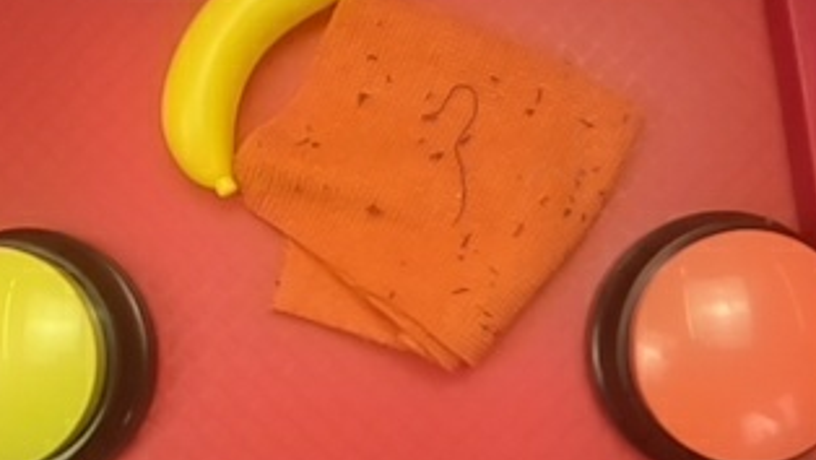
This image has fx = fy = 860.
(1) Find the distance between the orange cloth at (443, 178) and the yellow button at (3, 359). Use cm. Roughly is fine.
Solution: It comes to 14 cm.
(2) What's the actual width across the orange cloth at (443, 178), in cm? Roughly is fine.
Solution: It's about 11 cm across.
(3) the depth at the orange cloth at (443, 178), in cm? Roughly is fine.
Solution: I'd estimate 27 cm.
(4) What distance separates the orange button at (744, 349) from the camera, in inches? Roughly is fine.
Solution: 10 in or so.
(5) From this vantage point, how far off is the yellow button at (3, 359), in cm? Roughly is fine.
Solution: Estimated at 25 cm.
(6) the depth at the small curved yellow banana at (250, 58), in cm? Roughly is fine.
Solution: 28 cm or so.
